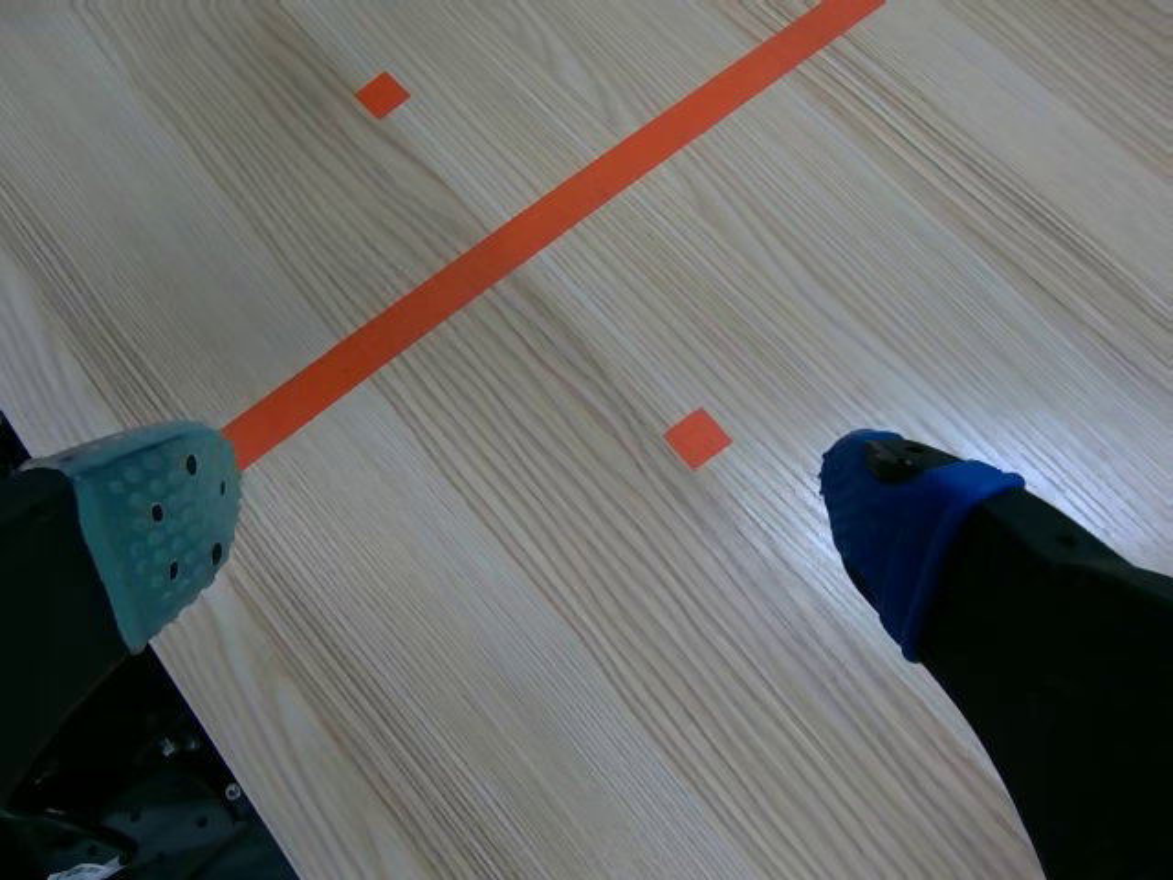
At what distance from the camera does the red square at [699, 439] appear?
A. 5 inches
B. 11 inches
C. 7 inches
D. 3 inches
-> B
